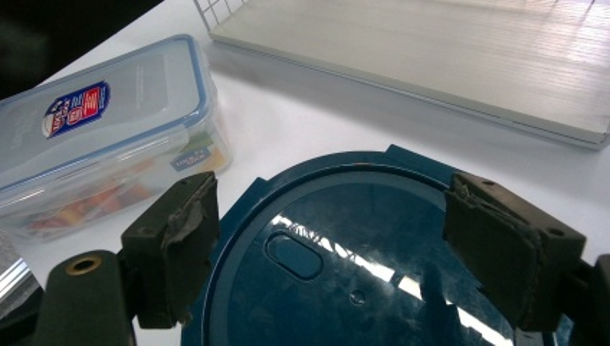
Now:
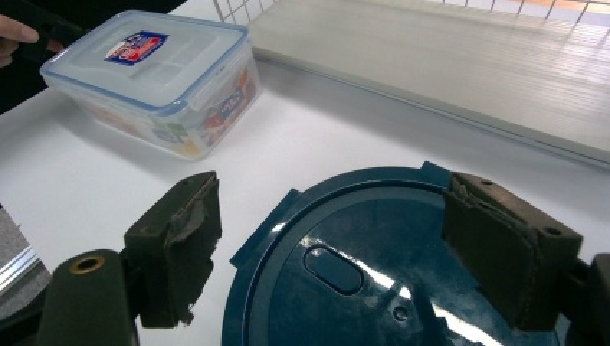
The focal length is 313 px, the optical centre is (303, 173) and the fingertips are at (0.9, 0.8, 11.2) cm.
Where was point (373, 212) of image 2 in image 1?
[336, 197]
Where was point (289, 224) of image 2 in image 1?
[253, 212]
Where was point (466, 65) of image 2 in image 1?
[443, 48]
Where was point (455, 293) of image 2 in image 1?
[413, 274]
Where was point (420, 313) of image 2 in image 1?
[378, 296]
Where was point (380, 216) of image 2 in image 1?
[343, 201]
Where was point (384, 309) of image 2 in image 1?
[342, 293]
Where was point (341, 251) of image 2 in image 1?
[303, 237]
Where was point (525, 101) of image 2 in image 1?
[503, 82]
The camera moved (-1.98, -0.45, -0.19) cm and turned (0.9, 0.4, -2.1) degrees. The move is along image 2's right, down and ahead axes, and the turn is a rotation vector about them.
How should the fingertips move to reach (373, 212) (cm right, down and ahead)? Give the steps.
In image 1: (336, 197)
Lens distortion: small
Corrected for the turn = (336, 197) rotated by (-0.9, -0.4, 2.1) degrees = (333, 203)
Shift in x = 333 − 373 = -40 px
Pixels from centre = 333 − 303 = 30 px
Depth = (focal length × move right − pixels from centre × move ahead) ÷ shift = (313 × (-1.98) − 30 × (-0.19)) ÷ (-40) = (-619.74 − (-5.7)) ÷ (-40) = -614.04 ÷ (-40) = 15.4 cm
Right of the camera = (x − centre x) × depth ÷ focal length = (373 − 303) × 15.4 ÷ 313 = 3.4 cm
Down from the camera = (y − centre y) × depth ÷ focal length = (212 − 173) × 15.4 ÷ 313 = 1.9 cm
From the fingertips = (right, down, depth) − fingertips = (3.4, 1.9, 15.4) − (0.9, 0.8, 11.2) = (2.5, 1.1, 4.2) cm
Between the fingers? no
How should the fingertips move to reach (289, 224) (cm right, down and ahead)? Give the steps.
In image 1: (253, 212)
Lens distortion: small
Corrected for the turn = (253, 212) rotated by (-0.9, -0.4, 2.1) degrees = (249, 215)
Shift in x = 249 − 289 = -40 px
Pixels from centre = 249 − 303 = -54 px
Depth = (focal length × move right − pixels from centre × move ahead) ÷ shift = (313 × (-1.98) − (-54) × (-0.19)) ÷ (-40) = (-619.74 − 10.26) ÷ (-40) = -630 ÷ (-40) = 15.8 cm
Right of the camera = (x − centre x) × depth ÷ focal length = (289 − 303) × 15.8 ÷ 313 = -0.7 cm
Down from the camera = (y − centre y) × depth ÷ focal length = (224 − 173) × 15.8 ÷ 313 = 2.6 cm
From the fingertips = (right, down, depth) − fingertips = (-0.7, 2.6, 15.8) − (0.9, 0.8, 11.2) = (-1.6, 1.8, 4.6) cm
Between the fingers? no
